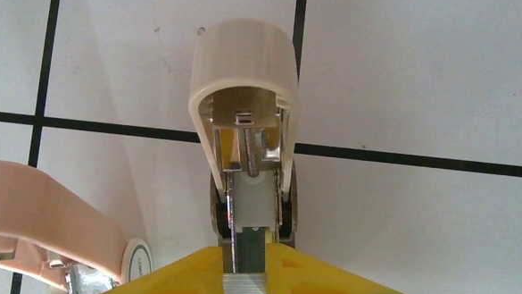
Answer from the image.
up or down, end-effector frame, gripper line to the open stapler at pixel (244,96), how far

4.8 cm up.

